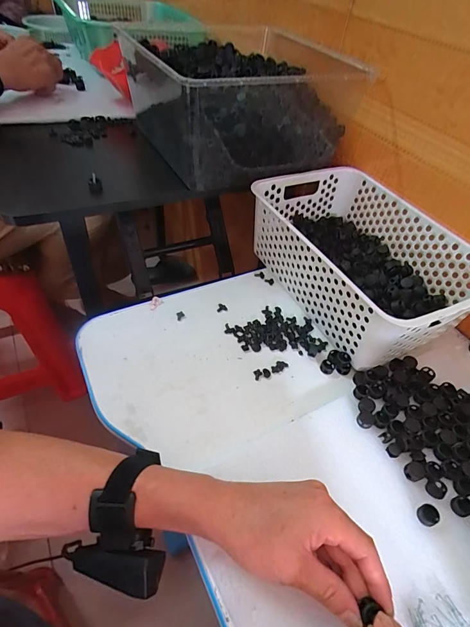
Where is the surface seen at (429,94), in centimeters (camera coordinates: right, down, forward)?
(25.0, -28.2, 46.2)

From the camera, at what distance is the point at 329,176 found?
0.581 meters

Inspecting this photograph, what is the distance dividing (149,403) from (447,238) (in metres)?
0.440

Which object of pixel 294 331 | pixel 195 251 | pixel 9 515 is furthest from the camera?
pixel 195 251

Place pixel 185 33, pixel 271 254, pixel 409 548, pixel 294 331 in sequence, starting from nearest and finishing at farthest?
pixel 409 548, pixel 294 331, pixel 271 254, pixel 185 33

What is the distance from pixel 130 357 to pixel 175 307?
0.097 m

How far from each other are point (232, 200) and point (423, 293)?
3.411 ft

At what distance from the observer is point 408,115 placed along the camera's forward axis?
0.496m

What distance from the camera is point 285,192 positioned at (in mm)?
559

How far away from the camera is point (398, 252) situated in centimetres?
55.2

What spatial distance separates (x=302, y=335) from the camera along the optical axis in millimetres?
478

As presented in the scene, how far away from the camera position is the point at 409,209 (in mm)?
524

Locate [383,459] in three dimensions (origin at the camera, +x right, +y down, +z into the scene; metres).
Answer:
(0.151, 0.148, 0.365)

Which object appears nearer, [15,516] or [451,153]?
[15,516]

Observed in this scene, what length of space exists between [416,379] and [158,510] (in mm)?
320

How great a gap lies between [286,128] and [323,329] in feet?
0.943

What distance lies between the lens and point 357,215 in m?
0.602

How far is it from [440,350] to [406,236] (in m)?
0.177

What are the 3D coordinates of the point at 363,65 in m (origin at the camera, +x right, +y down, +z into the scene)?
(0.186, -0.358, 0.519)

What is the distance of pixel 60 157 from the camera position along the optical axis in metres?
0.621

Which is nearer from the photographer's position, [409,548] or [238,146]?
[409,548]

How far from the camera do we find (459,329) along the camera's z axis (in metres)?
0.509

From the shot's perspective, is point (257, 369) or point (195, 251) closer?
point (257, 369)
